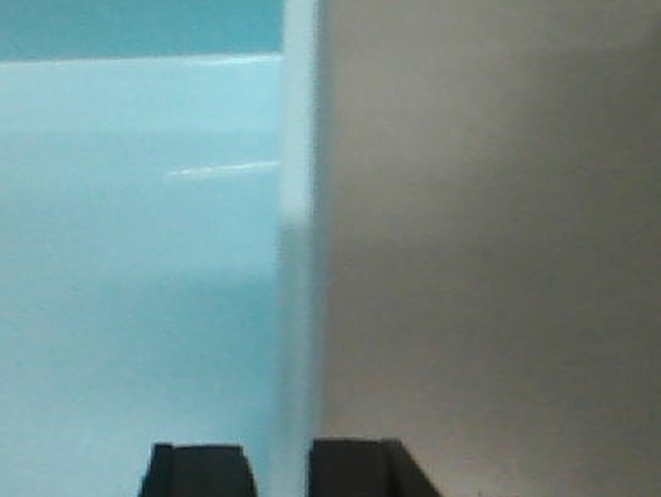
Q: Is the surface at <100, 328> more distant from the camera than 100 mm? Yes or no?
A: Yes
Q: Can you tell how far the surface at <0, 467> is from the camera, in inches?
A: Roughly 8.9 in
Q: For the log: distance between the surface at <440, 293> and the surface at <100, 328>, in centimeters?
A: Roughly 128.3 cm
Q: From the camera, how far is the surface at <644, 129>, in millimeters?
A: Roughly 1704 mm
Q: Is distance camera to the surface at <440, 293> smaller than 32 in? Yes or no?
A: No
